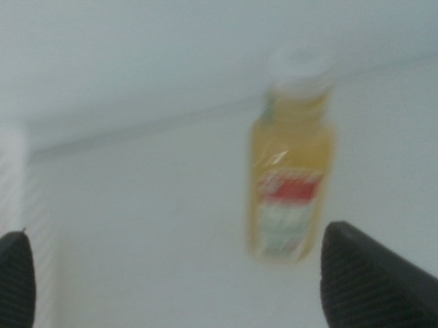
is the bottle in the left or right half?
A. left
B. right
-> B
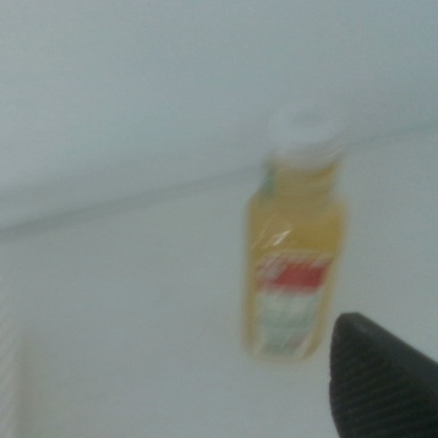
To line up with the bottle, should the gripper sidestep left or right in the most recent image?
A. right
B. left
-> A
